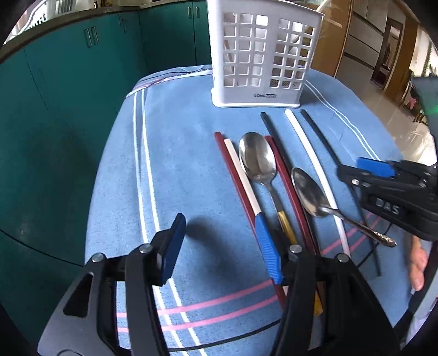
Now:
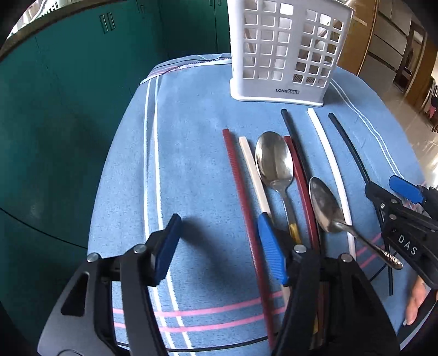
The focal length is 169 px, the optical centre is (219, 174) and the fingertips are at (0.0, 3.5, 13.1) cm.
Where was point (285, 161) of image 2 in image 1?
[267, 157]
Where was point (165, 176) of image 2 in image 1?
[158, 179]
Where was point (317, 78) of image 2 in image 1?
[293, 81]
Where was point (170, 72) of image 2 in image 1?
[155, 85]
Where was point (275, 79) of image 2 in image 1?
[253, 85]
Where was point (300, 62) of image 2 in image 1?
[275, 68]
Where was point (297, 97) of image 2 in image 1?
[275, 100]
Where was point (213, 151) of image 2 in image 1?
[200, 153]
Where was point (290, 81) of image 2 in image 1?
[267, 86]
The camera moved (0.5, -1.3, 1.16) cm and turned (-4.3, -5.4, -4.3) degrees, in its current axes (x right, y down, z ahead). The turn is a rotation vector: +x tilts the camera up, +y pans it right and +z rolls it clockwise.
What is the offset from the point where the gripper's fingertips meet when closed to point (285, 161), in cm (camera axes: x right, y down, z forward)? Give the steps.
Match in image 1: (267, 157)
Lens distortion: small
With the camera's turn undone = (267, 157) rotated by (4.3, 5.4, 4.3) degrees = (287, 148)
Shift in y = 148 − 161 = -13 px
Pixels from centre = 148 − 174 = -26 px
Depth = (focal length × move down − pixels from centre × move ahead) / shift = (169 × (-1.3) − (-26) × 1.16) / (-13) = (-219.7 − (-30.16)) / (-13) = -189.54 / (-13) = 14.6 cm
Right of the camera ≈ 6.0 cm
Down from the camera ≈ -1.2 cm
Offset = (right, down, depth) − fingertips = (6.0, -1.2, 14.6) − (0.0, 3.5, 13.1) = (6.0, -4.7, 1.5) cm
If I closed now, would that point be between the fingertips? no
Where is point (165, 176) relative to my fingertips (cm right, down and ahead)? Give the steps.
Match in image 1: (158, 179)
Lens distortion: small
With the camera's turn undone = (158, 179) rotated by (4.3, 5.4, 4.3) degrees = (176, 162)
Shift in y = 162 − 176 = -14 px
Pixels from centre = 162 − 174 = -12 px
Depth = (focal length × move down − pixels from centre × move ahead) / shift = (169 × (-1.3) − (-12) × 1.16) / (-14) = (-219.7 − (-13.92)) / (-14) = -205.78 / (-14) = 14.7 cm
Right of the camera = (x − centre x) × depth / focal length = (165 − 219) × 14.7 / 169 = -4.7 cm
Down from the camera = (y − centre y) × depth / focal length = (176 − 174) × 14.7 / 169 = 0.2 cm
Offset = (right, down, depth) − fingertips = (-4.7, 0.2, 14.7) − (0.0, 3.5, 13.1) = (-4.7, -3.3, 1.6) cm
If I closed now, would that point be between the fingertips? no
